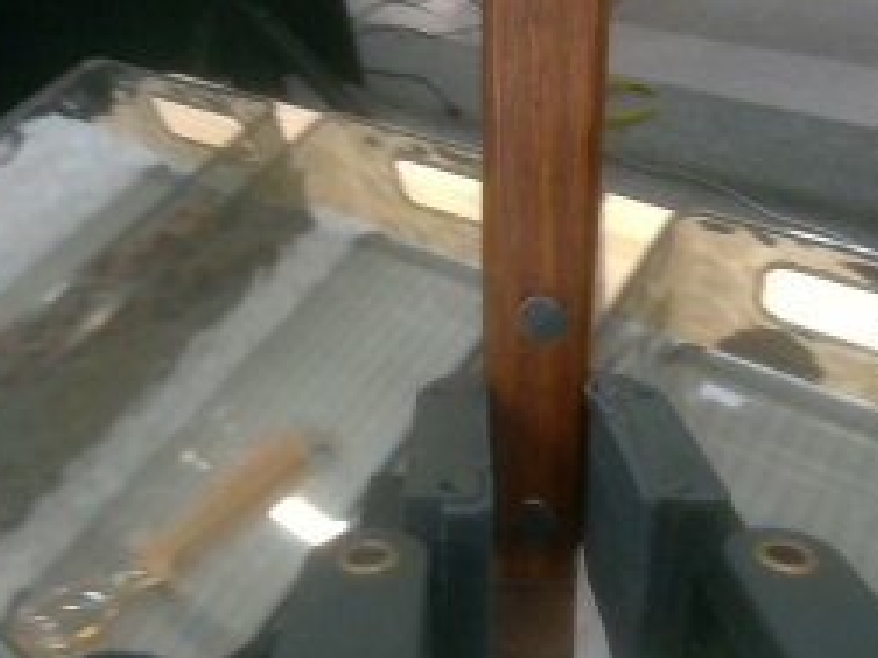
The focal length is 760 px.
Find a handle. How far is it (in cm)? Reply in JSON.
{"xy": [271, 460], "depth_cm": 32.9}
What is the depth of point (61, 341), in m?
0.33
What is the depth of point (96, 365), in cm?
31.4
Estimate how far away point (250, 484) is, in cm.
32.4
